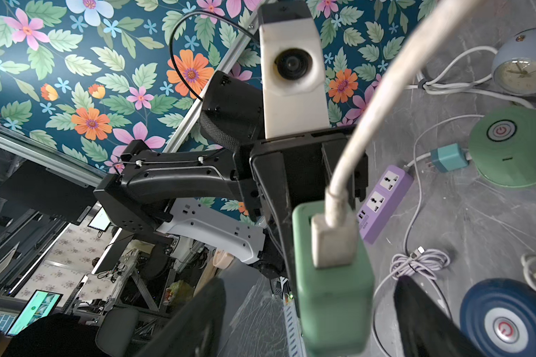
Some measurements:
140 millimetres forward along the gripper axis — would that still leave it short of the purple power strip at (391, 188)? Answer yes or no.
yes
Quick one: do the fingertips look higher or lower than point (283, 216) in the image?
lower
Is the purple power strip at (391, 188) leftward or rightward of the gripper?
right
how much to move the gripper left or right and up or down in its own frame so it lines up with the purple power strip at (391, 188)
right: 173 millimetres / down: 179 millimetres
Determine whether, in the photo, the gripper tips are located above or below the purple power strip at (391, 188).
below
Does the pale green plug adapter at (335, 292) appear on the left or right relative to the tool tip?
right
